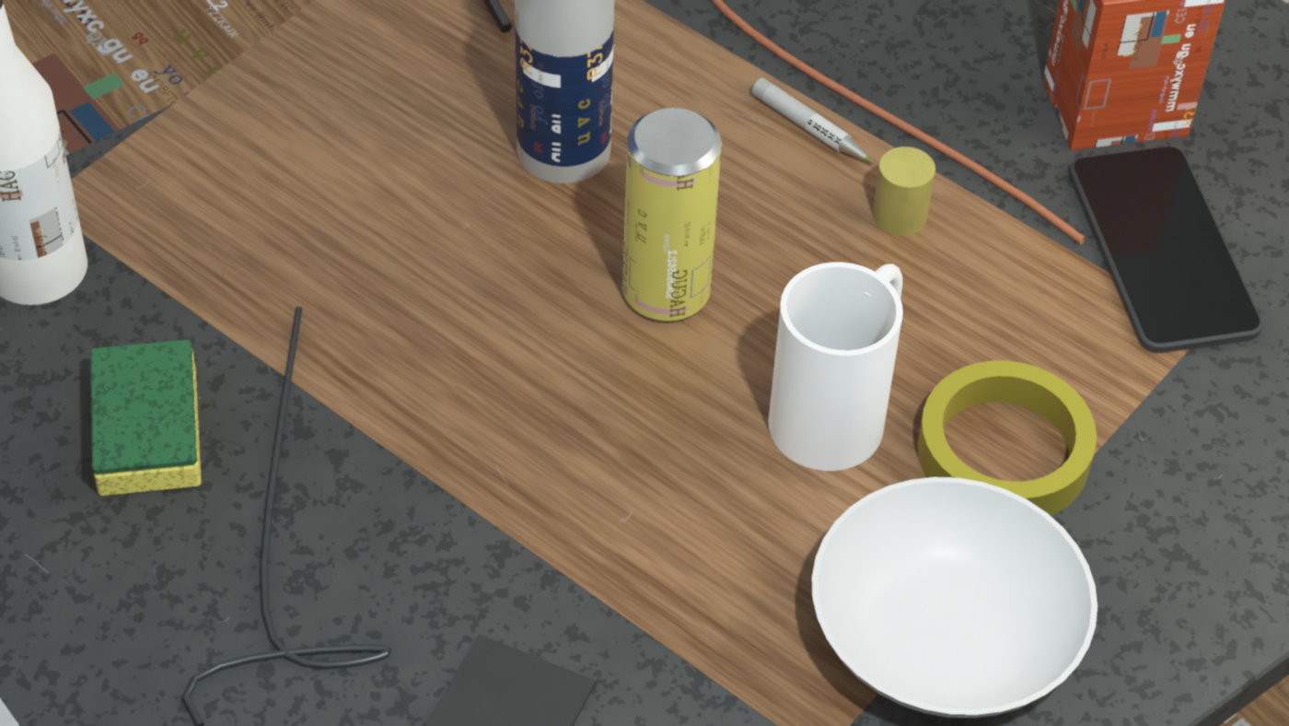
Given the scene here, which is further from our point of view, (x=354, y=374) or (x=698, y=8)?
(x=698, y=8)

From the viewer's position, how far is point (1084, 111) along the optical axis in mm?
1599

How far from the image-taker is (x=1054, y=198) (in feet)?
5.249

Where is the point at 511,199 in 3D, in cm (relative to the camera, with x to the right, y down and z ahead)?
(-8.3, -10.1, 158.6)

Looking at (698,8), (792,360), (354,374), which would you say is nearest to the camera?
(792,360)

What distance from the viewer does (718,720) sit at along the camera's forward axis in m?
1.353

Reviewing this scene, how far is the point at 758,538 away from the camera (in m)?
1.428

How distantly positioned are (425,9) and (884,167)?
0.342 meters

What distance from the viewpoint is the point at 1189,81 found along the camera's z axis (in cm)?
159.7

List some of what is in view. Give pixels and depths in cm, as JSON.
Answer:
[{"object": "phone", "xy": [1165, 250], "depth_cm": 156.3}, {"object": "mug", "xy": [830, 385], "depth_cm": 140.0}]

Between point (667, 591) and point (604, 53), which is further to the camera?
point (604, 53)

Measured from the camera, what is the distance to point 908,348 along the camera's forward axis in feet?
4.983

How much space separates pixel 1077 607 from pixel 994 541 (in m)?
0.065

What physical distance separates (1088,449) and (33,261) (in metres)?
0.619

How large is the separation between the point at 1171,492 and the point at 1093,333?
0.122m

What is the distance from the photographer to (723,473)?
1.457 meters

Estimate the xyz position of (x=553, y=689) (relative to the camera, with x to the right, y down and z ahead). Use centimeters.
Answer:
(-4.8, 17.4, 136.0)

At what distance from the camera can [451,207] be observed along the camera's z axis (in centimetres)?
158.0
